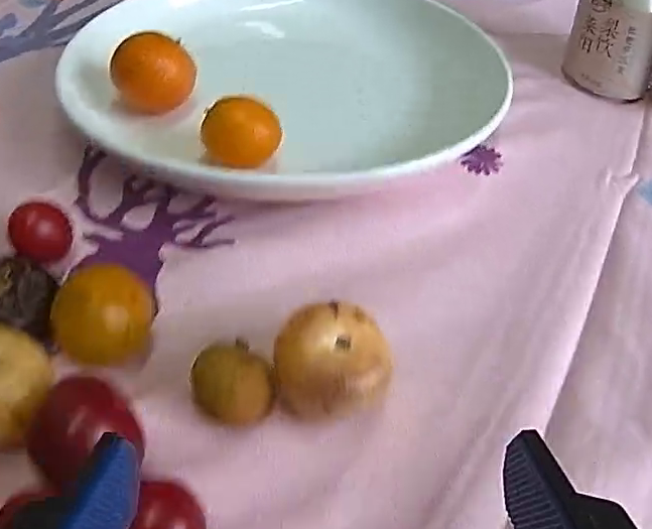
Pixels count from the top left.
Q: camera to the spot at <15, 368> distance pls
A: Its depth is about 0.184 meters.
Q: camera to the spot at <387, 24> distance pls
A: Its depth is about 0.403 meters.
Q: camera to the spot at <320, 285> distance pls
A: Its depth is about 0.255 meters.
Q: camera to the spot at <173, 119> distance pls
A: Its depth is about 0.322 meters.
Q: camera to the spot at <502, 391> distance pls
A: Its depth is about 0.221 meters.
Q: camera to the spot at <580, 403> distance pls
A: Its depth is about 0.216 meters.
